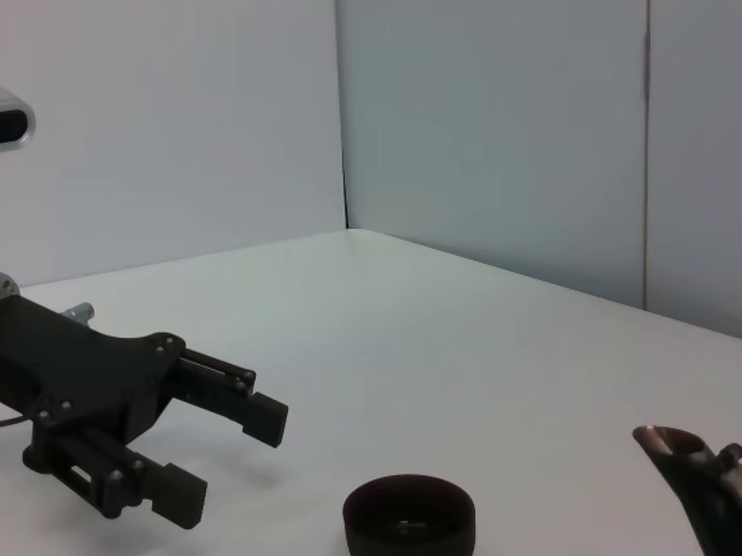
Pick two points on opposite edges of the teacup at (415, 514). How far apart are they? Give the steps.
Physical size ~ 5.4 cm
Edge pixels: (342, 514), (474, 514)
Apparent size = 474 - 342 = 132 px
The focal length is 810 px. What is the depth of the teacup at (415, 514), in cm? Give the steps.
Distance from the camera = focal length * physical size / apparent size = 810 * 5.4 / 132 = 33.1 cm
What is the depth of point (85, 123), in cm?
80.2
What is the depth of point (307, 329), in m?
0.629
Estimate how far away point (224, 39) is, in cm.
85.5
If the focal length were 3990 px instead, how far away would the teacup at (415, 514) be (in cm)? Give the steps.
Distance from the camera = focal length * physical size / apparent size = 3990 * 5.4 / 132 = 163.2 cm
